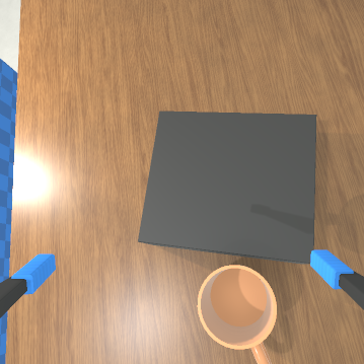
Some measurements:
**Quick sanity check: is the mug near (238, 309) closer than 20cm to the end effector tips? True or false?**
false

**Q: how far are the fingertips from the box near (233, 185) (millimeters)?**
216mm

